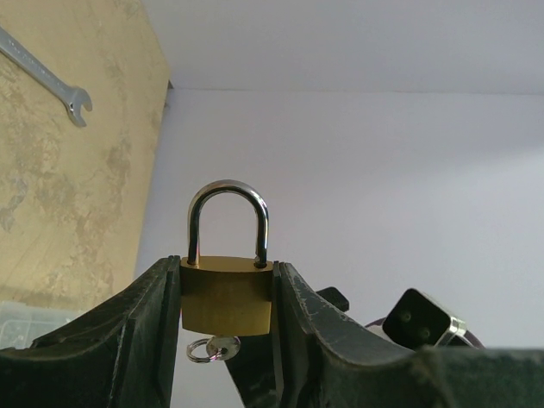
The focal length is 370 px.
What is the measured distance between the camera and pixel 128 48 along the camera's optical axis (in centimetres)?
61.6

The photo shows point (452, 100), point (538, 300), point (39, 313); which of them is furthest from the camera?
point (452, 100)

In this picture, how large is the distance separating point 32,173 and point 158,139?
0.463m

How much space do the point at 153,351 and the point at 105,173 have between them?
520mm

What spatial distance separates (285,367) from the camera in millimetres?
100

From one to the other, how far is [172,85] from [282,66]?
0.270m

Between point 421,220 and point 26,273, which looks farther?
point 421,220

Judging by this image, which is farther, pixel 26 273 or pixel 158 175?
pixel 158 175

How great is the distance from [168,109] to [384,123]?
1.635 feet

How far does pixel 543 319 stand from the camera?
0.694 meters

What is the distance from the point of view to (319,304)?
9.7cm

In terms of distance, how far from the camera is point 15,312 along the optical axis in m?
0.323

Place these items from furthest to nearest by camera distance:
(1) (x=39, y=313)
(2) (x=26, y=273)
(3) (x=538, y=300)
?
1. (3) (x=538, y=300)
2. (2) (x=26, y=273)
3. (1) (x=39, y=313)

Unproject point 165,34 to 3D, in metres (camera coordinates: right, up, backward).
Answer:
(-0.215, 0.340, -0.729)

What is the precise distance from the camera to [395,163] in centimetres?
80.9

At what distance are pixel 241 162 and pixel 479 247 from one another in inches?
19.97

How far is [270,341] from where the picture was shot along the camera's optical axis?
0.248 metres

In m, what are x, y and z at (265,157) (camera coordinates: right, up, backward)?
(-0.015, 0.102, -0.819)

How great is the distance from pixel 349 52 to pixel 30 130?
61.2 cm

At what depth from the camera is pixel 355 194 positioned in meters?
0.784

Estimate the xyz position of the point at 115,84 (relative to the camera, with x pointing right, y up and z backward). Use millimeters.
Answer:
(-249, 191, -575)

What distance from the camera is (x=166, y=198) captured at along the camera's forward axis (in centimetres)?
78.6

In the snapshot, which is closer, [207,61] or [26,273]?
[26,273]
